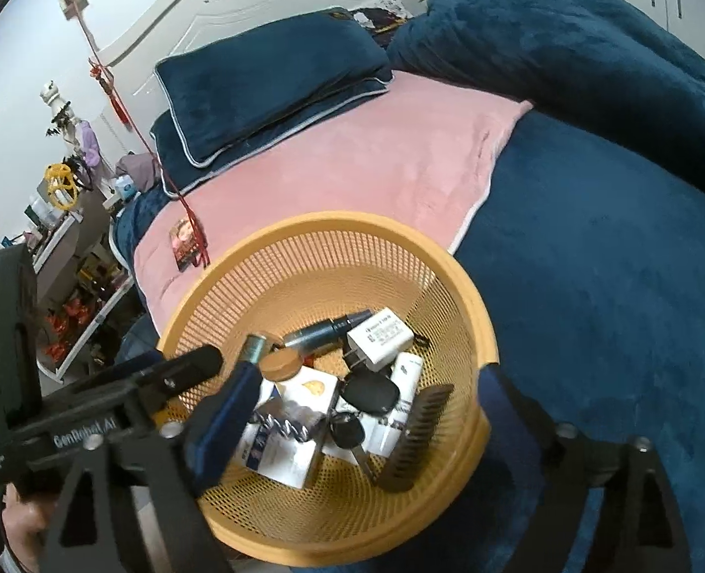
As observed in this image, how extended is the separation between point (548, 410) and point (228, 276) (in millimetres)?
317

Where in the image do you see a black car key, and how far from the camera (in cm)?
[349, 430], 20.7 cm

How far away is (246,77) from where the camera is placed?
0.57 metres

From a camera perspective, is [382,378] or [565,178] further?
[565,178]

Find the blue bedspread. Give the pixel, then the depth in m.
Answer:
[617, 296], 0.217 m

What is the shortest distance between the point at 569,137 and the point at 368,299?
472 mm

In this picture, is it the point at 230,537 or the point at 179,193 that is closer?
the point at 230,537

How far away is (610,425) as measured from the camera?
0.16 metres

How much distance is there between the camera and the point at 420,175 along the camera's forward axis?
1.345ft

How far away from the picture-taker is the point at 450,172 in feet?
1.30

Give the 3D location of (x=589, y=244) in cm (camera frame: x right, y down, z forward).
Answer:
(26.2, -4.8, 26.2)

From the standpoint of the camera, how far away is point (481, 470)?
7.10 inches

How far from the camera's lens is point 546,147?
0.39 metres

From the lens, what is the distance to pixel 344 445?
0.20 metres

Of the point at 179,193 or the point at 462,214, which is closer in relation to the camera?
the point at 462,214

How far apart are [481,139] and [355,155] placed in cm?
21.9

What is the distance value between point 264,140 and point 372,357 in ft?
2.01

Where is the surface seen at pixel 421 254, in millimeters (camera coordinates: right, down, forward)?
(47, -22, 206)

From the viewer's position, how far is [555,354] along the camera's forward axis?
0.699 feet

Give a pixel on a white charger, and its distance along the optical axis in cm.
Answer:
[379,338], 23.7 cm
